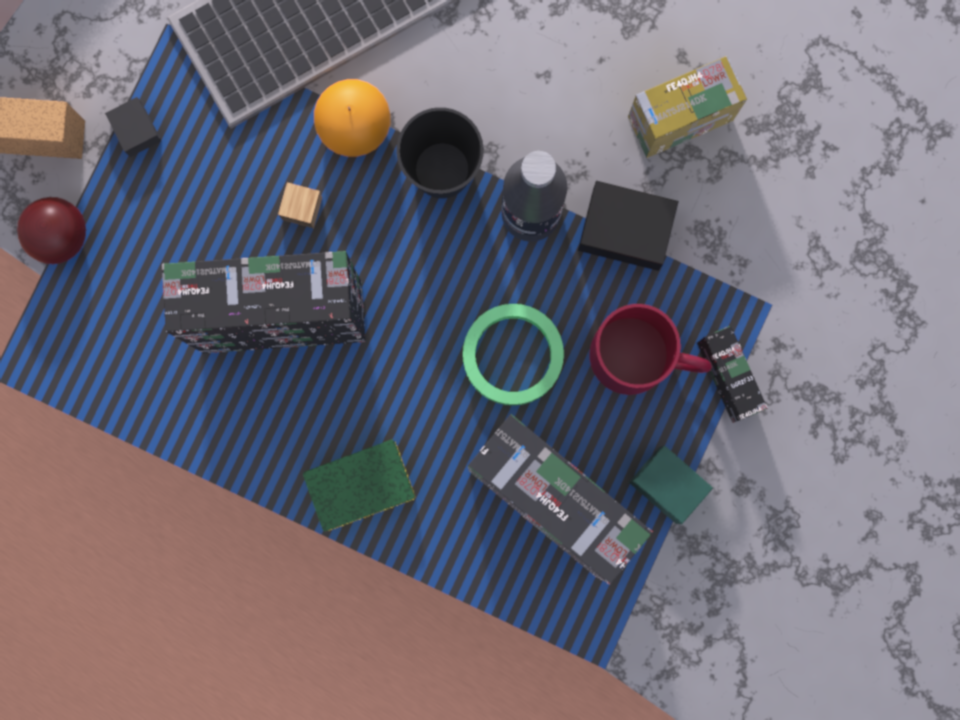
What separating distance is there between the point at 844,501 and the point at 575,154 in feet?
1.444

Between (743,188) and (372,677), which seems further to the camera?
(372,677)

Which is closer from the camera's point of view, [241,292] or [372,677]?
[241,292]

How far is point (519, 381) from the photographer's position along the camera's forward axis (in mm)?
1758

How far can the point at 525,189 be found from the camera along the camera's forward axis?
1.585 meters

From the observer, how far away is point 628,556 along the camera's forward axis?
60.62 inches

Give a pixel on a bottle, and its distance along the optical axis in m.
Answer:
(533, 197), 1.597 m

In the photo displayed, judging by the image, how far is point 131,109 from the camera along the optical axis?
5.751 feet

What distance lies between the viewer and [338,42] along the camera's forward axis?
5.808 ft

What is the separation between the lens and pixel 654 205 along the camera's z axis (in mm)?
1726

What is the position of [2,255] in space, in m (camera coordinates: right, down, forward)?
(-0.656, -0.144, 2.410)

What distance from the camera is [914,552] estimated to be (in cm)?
174.3

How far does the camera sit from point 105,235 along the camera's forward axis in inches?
69.69

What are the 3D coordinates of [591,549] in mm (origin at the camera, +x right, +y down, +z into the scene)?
(98, 166, 1540)

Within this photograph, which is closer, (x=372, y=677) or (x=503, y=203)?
(x=503, y=203)

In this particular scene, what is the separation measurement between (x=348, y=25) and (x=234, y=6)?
11.8cm

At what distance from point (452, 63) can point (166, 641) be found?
0.977m

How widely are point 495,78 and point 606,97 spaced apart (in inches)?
4.51
